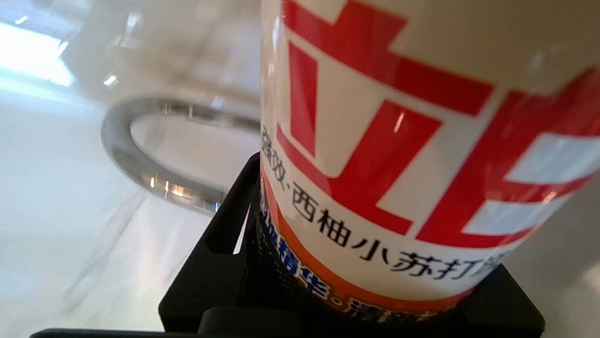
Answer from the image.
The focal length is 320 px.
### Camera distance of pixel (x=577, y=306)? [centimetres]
In this image, the depth of pixel (x=577, y=306) is roughly 42 cm.

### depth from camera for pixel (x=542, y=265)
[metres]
Pixel (x=542, y=265) has a depth from the camera of 0.45 m.

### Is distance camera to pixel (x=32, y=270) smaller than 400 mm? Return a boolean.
false

